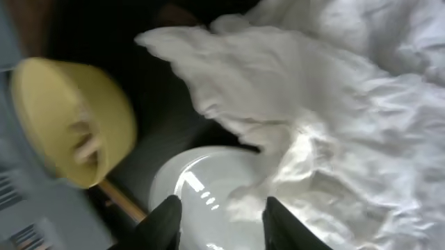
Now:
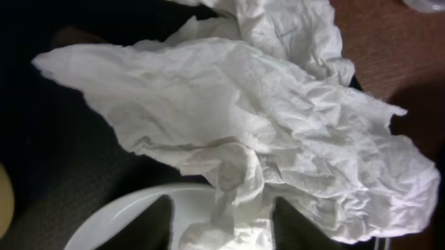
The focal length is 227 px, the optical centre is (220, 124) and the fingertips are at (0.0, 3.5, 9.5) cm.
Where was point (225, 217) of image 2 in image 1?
[262, 189]
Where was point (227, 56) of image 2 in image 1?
[278, 45]
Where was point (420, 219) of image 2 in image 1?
out of view
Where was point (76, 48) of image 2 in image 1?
[163, 29]
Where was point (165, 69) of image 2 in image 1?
[226, 52]
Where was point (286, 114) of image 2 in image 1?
[331, 111]
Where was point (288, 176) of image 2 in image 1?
[338, 170]
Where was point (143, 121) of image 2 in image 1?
[213, 91]
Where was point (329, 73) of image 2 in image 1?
[424, 65]
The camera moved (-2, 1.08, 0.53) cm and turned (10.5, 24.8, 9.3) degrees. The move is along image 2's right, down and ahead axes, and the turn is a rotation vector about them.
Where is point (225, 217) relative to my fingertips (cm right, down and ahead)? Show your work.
Match in image 1: (262, 189)
Lens distortion: small
Corrected for the turn = (262, 189) rotated by (-10.5, -24.8, -9.3) degrees = (176, 238)
Disparity in x = 176 - 225 = -49 px
Pixels from centre = 176 - 220 = -44 px
Depth = (focal length * move right - pixels from centre * move ahead) / disparity = (227 * (-2) - (-44) * 0.53) / (-49) = (-454 - (-23.32)) / (-49) = -430.68 / (-49) = 8.8 cm
Right of the camera = (x - centre x) * depth / focal length = (225 - 220) * 8.8 / 227 = 0.2 cm
Down from the camera = (y - centre y) * depth / focal length = (217 - 124) * 8.8 / 227 = 3.6 cm
Offset = (right, down, depth) - fingertips = (0.2, 3.6, 8.8) - (0.0, 3.5, 9.5) = (0.2, 0.1, -0.7) cm
Between the fingers? yes
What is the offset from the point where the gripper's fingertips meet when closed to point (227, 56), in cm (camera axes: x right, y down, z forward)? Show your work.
Match in image 1: (278, 45)
Lens distortion: small
Corrected for the turn = (278, 45) rotated by (-10.5, -24.8, -9.3) degrees = (168, 90)
Disparity in x = 168 - 227 = -59 px
Pixels from centre = 168 - 220 = -52 px
Depth = (focal length * move right - pixels from centre * move ahead) / disparity = (227 * (-2) - (-52) * 0.53) / (-59) = (-454 - (-27.56)) / (-59) = -426.44 / (-59) = 7.2 cm
Right of the camera = (x - centre x) * depth / focal length = (227 - 220) * 7.2 / 227 = 0.2 cm
Down from the camera = (y - centre y) * depth / focal length = (56 - 124) * 7.2 / 227 = -2.2 cm
Offset = (right, down, depth) - fingertips = (0.2, -2.2, 7.2) - (0.0, 3.5, 9.5) = (0.2, -5.7, -2.3) cm
Between the fingers? no
